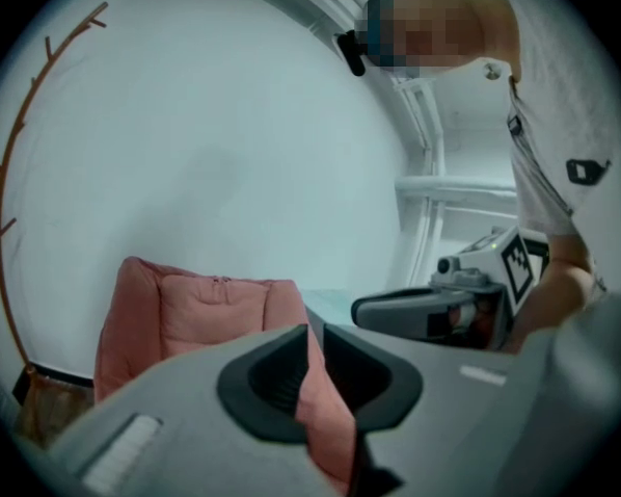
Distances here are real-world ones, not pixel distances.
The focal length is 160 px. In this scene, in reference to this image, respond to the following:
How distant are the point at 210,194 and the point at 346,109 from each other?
3.795 feet

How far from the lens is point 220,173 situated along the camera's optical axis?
0.575 meters

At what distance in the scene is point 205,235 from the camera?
58.0cm

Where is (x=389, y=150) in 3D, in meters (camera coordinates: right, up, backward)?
(0.863, 1.064, -1.439)

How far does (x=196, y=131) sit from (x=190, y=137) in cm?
3.8

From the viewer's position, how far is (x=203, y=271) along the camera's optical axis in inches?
23.46

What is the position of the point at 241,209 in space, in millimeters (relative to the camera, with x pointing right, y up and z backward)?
(-313, 178, -666)

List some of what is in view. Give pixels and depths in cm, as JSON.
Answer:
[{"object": "armchair", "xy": [189, 307], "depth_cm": 38.4}]

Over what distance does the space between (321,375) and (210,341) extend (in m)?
0.380

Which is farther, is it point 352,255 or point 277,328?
point 352,255

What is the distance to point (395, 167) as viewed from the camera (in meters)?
1.562

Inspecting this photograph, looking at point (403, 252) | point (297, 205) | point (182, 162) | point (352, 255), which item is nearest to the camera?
point (182, 162)

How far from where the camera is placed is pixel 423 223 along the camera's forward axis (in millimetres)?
1659

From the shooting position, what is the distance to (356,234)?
1.261 meters

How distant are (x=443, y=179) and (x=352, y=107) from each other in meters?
1.140

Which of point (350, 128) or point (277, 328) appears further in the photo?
point (350, 128)

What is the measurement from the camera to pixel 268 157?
2.284 feet

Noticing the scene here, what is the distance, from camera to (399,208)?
1778 mm
